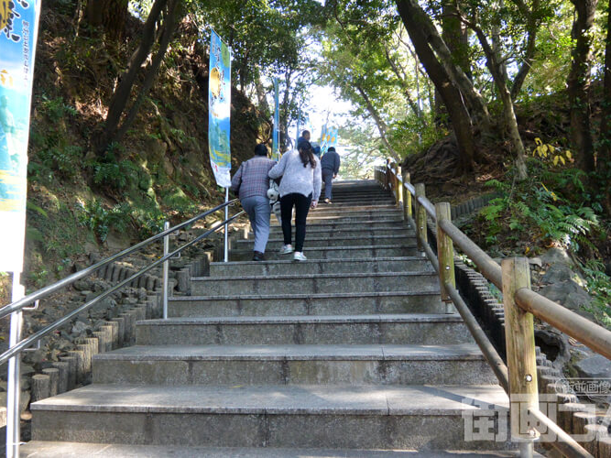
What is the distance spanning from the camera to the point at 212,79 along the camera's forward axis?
557cm

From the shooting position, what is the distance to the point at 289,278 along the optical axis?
15.1 ft

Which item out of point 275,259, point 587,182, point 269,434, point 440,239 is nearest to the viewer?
point 269,434

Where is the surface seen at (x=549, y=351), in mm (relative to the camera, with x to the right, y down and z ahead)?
(2393, 1201, 4496)

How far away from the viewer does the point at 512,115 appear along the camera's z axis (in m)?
8.33

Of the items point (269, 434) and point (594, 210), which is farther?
point (594, 210)

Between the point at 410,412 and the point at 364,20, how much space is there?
10.6 meters

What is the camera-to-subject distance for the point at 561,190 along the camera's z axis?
8236 mm

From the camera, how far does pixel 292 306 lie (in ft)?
13.6

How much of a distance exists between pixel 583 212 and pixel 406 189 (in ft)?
10.0

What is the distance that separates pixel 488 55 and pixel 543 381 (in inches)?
284

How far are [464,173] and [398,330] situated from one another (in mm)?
7566

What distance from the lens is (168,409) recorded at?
2.59 m

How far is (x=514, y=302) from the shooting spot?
208 centimetres

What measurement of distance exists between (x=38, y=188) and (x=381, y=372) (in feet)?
19.7

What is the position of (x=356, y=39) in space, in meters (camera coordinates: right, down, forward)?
(1.29, -4.75, 11.56)

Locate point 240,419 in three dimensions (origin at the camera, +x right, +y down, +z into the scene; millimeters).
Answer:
(-357, 1049, 2541)

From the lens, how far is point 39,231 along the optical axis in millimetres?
6325

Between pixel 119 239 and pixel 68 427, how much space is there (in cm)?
523

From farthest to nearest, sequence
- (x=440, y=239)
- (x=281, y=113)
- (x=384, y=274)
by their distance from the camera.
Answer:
(x=281, y=113)
(x=384, y=274)
(x=440, y=239)

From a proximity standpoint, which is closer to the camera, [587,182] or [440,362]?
[440,362]

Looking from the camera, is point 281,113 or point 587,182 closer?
point 587,182

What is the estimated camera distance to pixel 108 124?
27.5 ft
